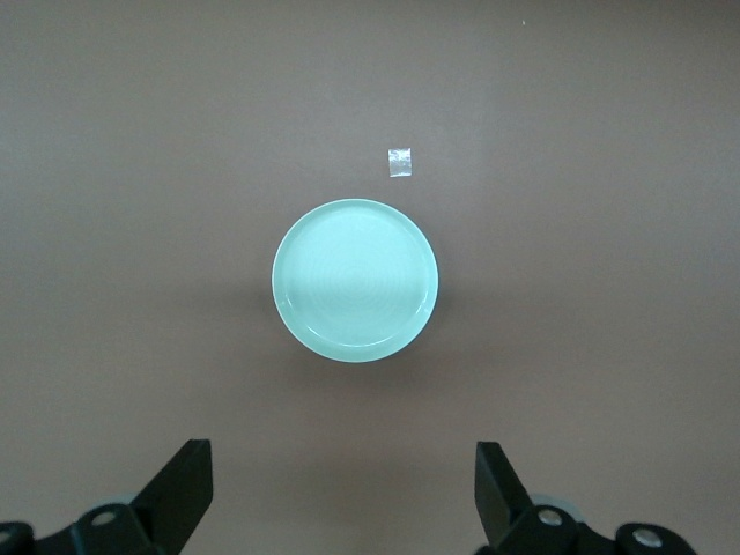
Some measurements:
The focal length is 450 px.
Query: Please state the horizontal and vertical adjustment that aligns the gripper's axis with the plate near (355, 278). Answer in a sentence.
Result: The in-plane displacement from the gripper axis to the plate near (355, 278) amounts to 1.1 cm left and 3.7 cm up.
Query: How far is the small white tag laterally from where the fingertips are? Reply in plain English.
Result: 3.8 cm right to line up with the small white tag.
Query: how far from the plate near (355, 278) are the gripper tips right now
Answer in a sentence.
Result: The plate is 35.2 cm away.
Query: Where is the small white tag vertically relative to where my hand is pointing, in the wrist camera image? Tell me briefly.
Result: Around 17.1 cm up, I think.
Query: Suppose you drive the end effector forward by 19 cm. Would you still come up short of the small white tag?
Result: yes
